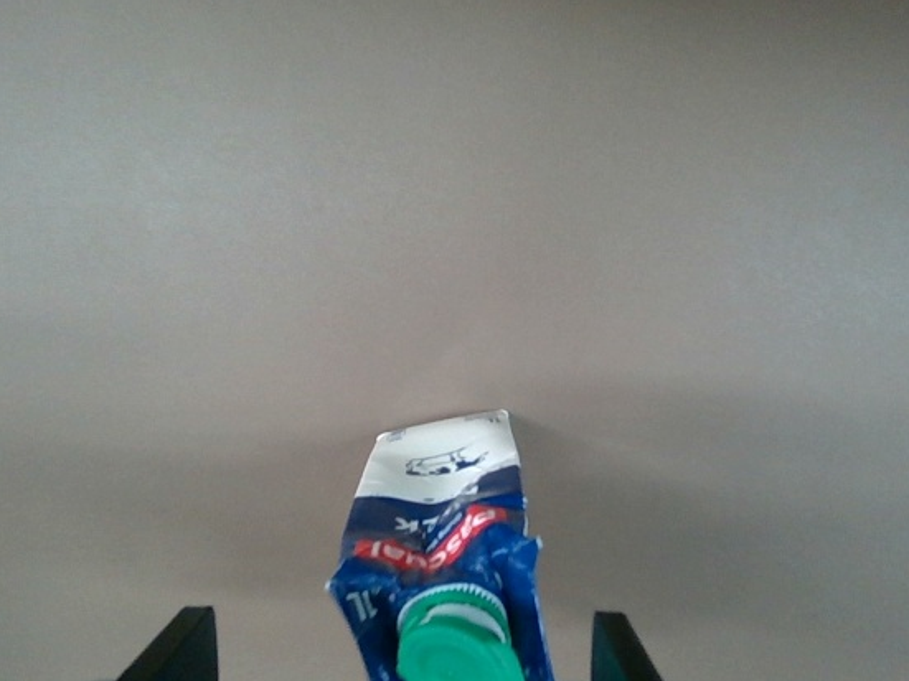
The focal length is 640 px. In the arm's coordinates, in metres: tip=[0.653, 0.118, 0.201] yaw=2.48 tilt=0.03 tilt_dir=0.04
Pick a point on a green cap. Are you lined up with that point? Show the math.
Green cap: pixel (457, 660)
Spot straight below the gripper: (413, 609)
Gap right in the image ≈ 0.012 m
Gap up in the image ≈ -0.010 m
Image right, in the arm's axes = (cos(yaw), sin(yaw)) = (cos(2.48), sin(2.48)) = (-0.789, 0.614)
Image up, in the arm's axes = (-sin(yaw), cos(yaw)) = (-0.614, -0.789)
Move = gap right × image right + gap up × image up = 0.012 × (-0.789, 0.614) + (-0.010) × (-0.614, -0.789) = (-0.003, 0.015) m
Target = tip + move = (0.653, 0.118) + (-0.003, 0.015) = (0.650, 0.133) m
Length of the move = √((-0.003)² + 0.015²) = 0.015 m
Lined up (within 0.02 m)? 0.015 < 0.02, so yes
